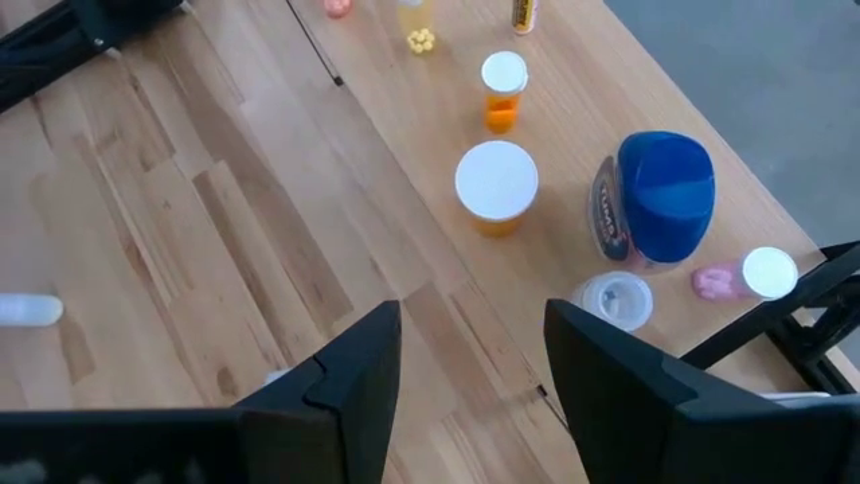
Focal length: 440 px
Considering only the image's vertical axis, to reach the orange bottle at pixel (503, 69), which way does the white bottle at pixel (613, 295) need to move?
up
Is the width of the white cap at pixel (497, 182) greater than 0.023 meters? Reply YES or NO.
YES
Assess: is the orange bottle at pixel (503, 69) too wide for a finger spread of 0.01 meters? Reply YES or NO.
YES
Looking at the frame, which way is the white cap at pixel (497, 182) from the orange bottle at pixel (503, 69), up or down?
down
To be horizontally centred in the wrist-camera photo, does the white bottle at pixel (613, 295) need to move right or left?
left
